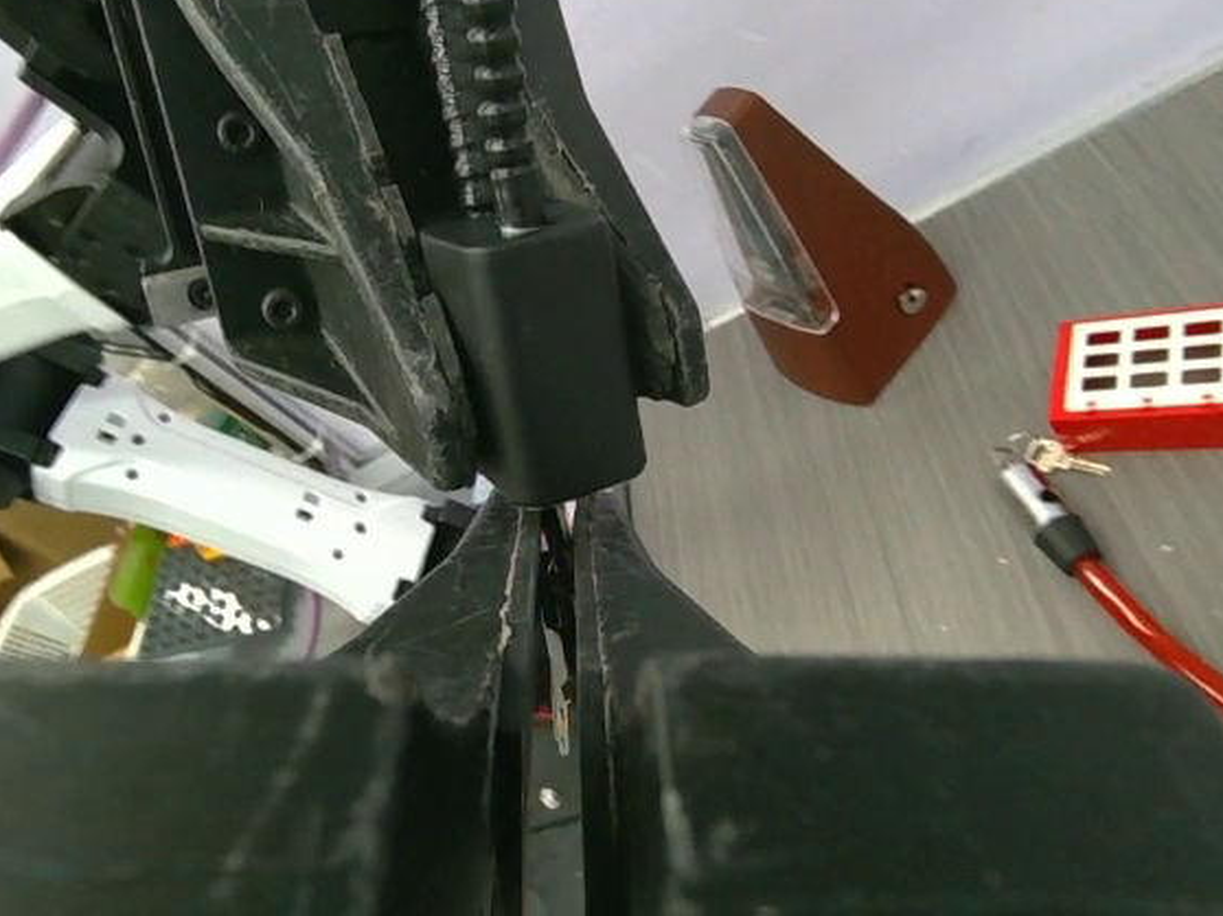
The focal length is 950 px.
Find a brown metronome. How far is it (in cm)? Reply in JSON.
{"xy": [842, 275], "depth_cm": 55.3}
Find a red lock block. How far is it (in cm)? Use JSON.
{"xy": [1171, 378], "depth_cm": 45.0}
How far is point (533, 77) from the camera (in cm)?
12.4
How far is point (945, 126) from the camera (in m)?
0.694
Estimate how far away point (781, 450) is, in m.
0.617
